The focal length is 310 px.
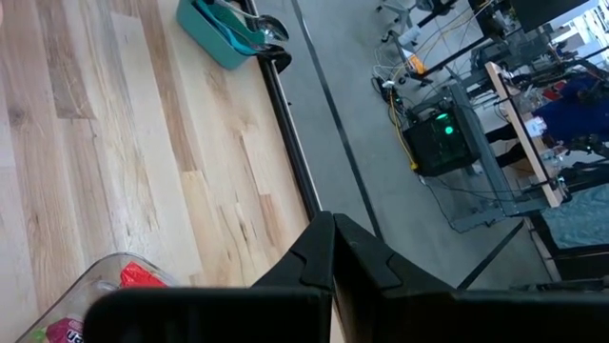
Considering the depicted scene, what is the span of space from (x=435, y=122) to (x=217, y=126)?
2701mm

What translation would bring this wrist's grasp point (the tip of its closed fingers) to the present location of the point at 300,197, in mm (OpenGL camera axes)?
(-18, -31, -495)

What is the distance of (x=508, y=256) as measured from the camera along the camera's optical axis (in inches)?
144.76

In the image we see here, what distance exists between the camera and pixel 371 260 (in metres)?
0.069

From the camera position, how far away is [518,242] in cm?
408.4

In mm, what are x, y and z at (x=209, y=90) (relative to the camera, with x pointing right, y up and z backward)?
(-168, 146, -550)

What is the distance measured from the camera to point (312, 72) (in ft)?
7.774

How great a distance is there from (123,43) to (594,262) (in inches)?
241.04

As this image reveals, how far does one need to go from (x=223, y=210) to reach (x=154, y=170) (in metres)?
0.116

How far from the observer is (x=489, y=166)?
2.663 m

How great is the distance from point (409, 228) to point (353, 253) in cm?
258.9

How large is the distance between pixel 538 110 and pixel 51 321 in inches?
133.63

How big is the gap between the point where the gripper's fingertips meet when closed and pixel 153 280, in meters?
0.242

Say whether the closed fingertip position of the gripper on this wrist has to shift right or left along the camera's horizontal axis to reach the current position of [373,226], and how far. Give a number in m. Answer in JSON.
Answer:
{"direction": "right", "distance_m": 0.480}

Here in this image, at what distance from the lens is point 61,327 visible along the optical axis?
0.783 ft

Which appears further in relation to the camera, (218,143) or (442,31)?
(442,31)

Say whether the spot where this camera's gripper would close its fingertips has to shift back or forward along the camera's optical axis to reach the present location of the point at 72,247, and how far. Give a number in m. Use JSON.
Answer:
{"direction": "forward", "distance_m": 0.238}

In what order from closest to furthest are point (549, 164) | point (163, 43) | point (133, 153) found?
point (133, 153) → point (163, 43) → point (549, 164)

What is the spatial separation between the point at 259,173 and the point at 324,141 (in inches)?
64.11

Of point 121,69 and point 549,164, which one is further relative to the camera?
point 549,164

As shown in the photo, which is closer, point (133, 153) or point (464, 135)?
point (133, 153)

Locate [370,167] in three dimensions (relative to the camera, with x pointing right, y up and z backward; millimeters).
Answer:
(523, 39, -2428)

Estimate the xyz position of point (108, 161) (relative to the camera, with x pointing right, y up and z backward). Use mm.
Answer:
(-255, 14, -401)

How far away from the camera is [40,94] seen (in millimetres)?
377

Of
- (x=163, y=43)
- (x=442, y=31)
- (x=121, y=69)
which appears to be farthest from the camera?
(x=442, y=31)

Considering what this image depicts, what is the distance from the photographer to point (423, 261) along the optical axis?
244.1 centimetres

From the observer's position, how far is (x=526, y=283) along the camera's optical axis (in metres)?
3.779
